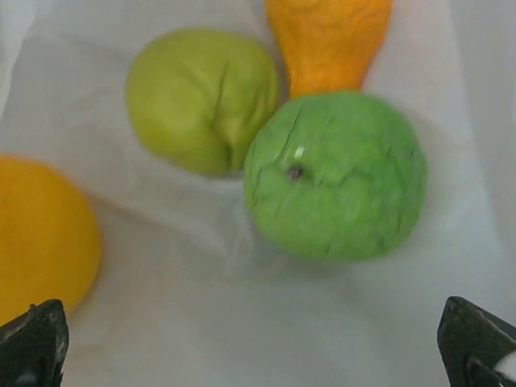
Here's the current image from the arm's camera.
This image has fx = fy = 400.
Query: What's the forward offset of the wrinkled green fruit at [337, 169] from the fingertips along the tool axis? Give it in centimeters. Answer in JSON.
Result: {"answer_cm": 5.4}
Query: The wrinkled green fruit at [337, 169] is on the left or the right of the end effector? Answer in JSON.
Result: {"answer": "right"}
